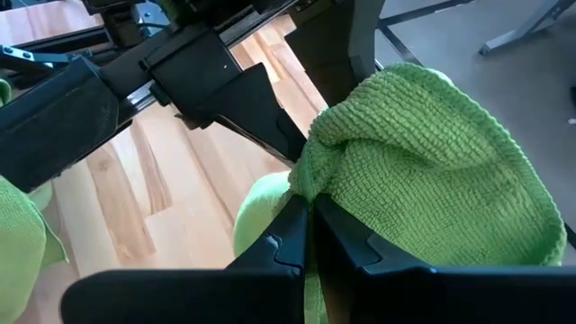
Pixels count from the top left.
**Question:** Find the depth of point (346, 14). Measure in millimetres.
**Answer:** about 112mm

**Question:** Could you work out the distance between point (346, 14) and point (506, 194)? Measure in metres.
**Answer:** about 0.091m

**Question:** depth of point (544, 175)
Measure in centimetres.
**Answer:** about 157.7cm

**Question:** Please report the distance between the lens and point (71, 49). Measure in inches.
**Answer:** about 19.3in

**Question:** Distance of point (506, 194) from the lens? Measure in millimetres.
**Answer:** about 109mm

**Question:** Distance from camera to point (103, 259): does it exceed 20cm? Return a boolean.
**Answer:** true

